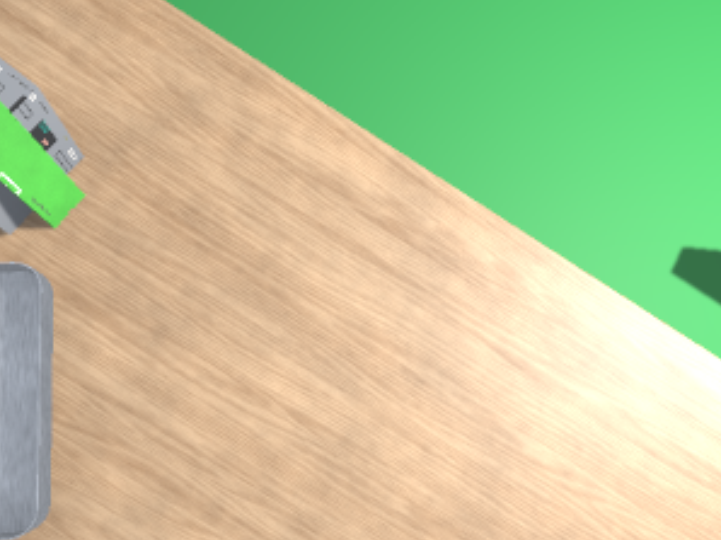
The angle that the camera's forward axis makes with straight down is 18°.
